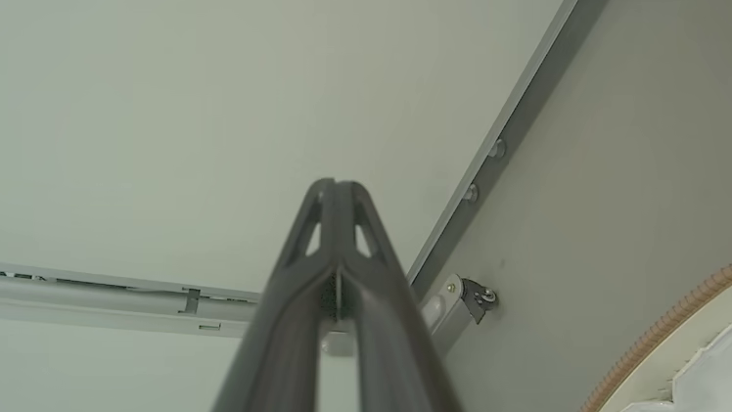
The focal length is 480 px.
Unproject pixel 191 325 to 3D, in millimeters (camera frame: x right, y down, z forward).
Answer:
(-282, 193, 775)

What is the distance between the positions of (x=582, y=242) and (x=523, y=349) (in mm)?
183

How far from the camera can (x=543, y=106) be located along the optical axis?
74.6 centimetres

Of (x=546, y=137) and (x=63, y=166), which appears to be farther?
(x=546, y=137)

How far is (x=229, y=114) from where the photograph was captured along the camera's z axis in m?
0.647

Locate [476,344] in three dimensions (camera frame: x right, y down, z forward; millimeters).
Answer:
(177, 224, 827)

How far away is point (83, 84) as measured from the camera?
575 millimetres

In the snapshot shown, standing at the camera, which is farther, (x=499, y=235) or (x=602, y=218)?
(x=499, y=235)

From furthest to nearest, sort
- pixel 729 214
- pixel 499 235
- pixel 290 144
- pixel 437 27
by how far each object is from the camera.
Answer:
pixel 499 235 → pixel 290 144 → pixel 437 27 → pixel 729 214

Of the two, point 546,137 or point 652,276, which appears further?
point 546,137

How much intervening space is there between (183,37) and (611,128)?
0.548 metres

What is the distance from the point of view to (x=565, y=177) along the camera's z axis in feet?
2.263

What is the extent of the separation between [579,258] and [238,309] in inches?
22.20

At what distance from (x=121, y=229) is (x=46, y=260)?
0.485ft

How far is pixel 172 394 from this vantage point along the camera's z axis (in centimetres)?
69.5

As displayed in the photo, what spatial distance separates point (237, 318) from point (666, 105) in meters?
0.722

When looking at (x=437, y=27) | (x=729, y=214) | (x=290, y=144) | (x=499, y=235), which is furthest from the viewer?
(x=499, y=235)

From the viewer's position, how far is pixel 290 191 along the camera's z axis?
29.70 inches

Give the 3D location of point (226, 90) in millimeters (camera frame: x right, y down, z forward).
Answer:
(-187, -155, 622)

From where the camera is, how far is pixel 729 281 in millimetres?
345

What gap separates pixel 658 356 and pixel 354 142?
44.7 centimetres

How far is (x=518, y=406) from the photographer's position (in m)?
0.719

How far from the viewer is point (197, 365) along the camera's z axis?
73.6cm
